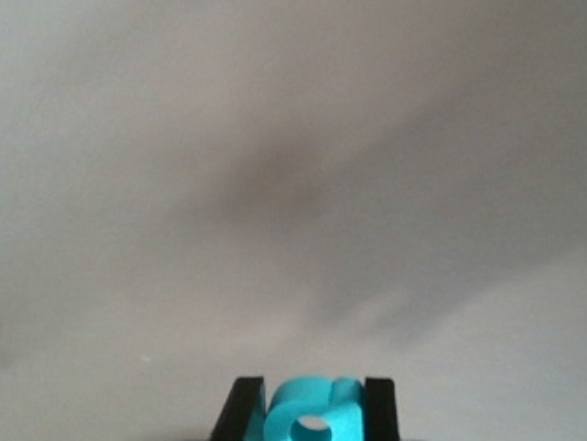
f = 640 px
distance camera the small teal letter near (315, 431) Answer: 15.9 cm
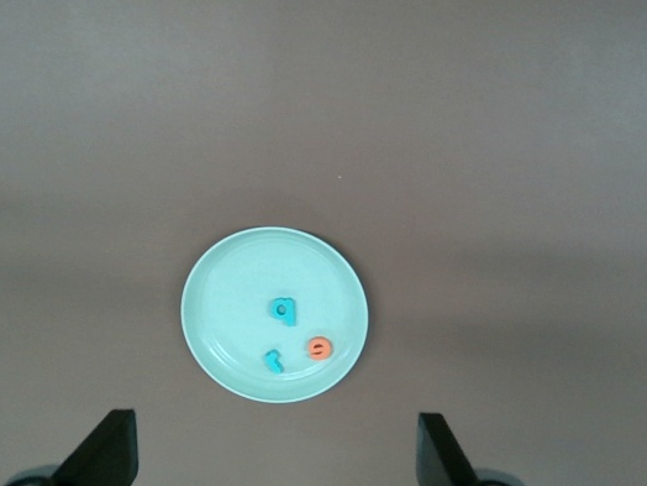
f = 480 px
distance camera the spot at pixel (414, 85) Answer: 46.3 cm
